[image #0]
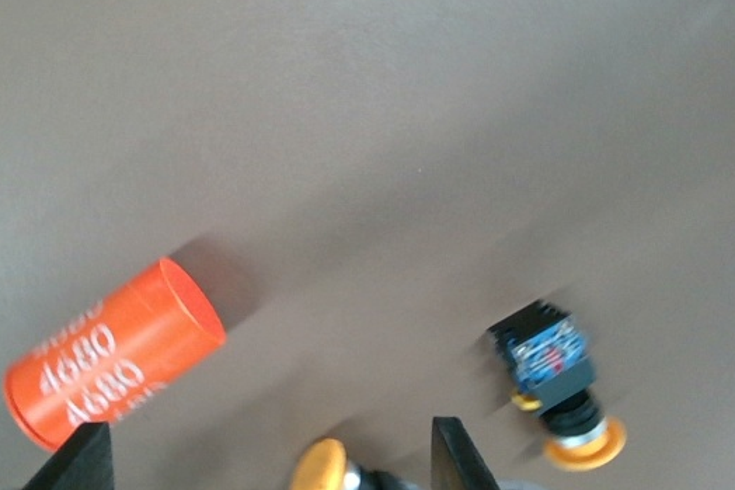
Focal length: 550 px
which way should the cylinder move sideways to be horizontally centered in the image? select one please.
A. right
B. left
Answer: A.
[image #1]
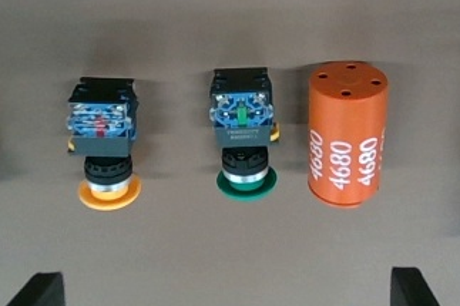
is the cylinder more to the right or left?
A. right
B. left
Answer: A.
